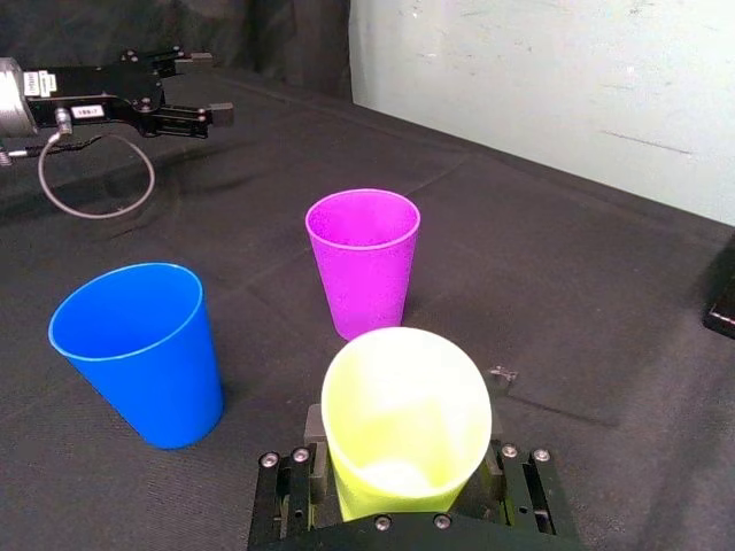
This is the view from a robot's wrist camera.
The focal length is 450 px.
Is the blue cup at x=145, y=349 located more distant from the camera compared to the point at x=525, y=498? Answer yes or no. yes
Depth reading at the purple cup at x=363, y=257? 23.1 centimetres
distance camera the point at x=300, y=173 47.8 centimetres
